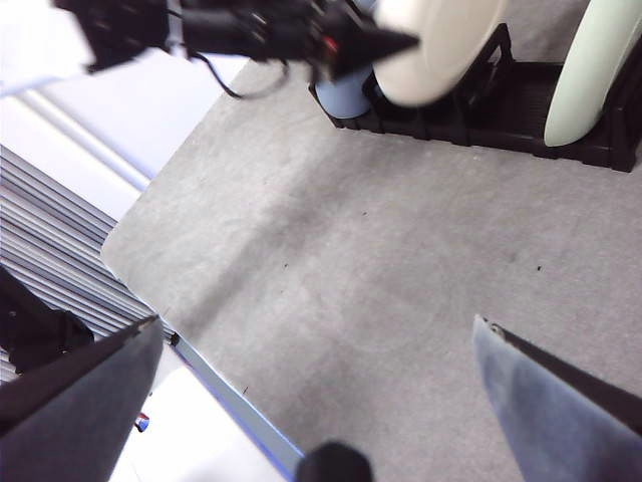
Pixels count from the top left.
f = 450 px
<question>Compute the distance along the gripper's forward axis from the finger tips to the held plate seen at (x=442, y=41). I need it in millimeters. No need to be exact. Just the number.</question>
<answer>318</answer>
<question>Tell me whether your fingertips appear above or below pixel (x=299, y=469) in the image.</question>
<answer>above</answer>
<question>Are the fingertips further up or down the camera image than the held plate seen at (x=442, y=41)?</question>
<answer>down</answer>
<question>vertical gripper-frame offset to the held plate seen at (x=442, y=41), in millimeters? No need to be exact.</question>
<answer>up 90</answer>
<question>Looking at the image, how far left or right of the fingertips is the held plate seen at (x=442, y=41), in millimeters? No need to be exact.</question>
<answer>right 101</answer>
